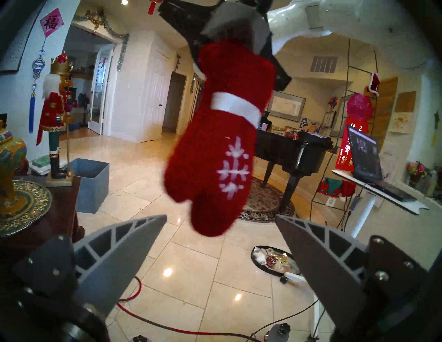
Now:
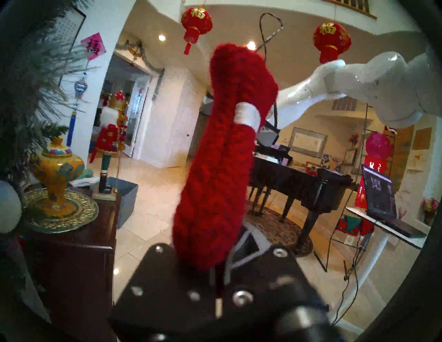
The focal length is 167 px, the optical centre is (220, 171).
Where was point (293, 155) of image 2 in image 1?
[272, 120]
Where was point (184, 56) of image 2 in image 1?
[148, 17]
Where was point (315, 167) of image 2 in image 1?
[295, 131]
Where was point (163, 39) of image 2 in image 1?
[126, 2]
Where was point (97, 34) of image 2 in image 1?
[56, 10]
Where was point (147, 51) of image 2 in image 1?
[109, 17]
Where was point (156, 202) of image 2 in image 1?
[132, 180]
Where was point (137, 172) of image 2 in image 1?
[109, 150]
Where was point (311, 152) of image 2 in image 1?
[290, 116]
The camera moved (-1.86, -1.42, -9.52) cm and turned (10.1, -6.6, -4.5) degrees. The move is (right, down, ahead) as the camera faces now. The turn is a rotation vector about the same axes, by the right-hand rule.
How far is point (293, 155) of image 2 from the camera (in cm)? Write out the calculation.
In image 1: (272, 120)
Lens distortion: small
Corrected for the turn = (272, 120) rotated by (-10.1, 6.6, 4.5) degrees = (294, 154)
Parallax in x = 294 - 293 = 1 px, too small to triangulate
Depth ≈ 379.7 cm
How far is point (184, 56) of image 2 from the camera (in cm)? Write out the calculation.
In image 1: (148, 17)
Lens distortion: too large to triangulate
Depth ≈ 292.6 cm
